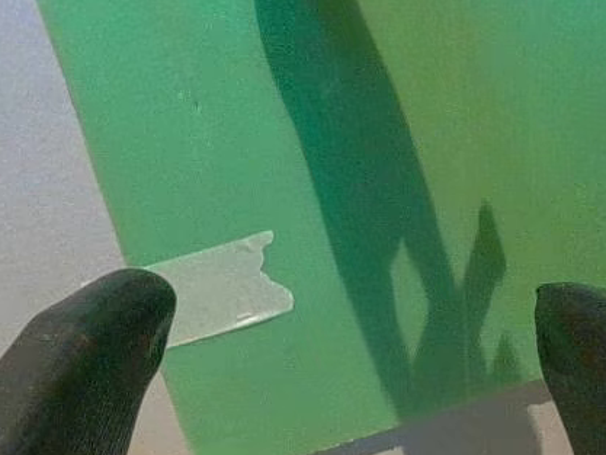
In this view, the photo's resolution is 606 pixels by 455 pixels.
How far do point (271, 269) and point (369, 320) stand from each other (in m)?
0.057

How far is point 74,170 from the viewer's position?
9.37 inches

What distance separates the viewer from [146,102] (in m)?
0.229

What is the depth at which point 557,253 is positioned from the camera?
29.6 cm

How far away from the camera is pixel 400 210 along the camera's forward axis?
0.882ft

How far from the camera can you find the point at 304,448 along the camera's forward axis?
0.996 ft

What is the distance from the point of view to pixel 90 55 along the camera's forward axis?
8.64 inches

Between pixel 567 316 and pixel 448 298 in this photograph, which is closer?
pixel 567 316

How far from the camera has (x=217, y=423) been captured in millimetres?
285

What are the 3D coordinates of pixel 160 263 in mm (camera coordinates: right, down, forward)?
(-61, 16, 253)

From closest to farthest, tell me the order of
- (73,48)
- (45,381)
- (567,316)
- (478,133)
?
1. (45,381)
2. (567,316)
3. (73,48)
4. (478,133)

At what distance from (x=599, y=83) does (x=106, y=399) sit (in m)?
0.273

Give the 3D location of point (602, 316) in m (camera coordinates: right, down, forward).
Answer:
(0.042, 0.012, 0.083)

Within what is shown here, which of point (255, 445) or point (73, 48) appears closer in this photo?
point (73, 48)

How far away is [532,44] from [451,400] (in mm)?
179

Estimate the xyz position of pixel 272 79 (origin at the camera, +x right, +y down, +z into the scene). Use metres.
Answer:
(-0.012, -0.059, 0.237)

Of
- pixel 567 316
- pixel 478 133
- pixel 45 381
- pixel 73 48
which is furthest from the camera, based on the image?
pixel 478 133

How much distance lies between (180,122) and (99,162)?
36 millimetres

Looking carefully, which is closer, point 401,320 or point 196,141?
point 196,141

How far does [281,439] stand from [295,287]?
0.085 metres

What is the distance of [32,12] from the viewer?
8.51 inches

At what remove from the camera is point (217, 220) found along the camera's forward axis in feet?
0.827

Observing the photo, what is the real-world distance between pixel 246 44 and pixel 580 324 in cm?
17.8
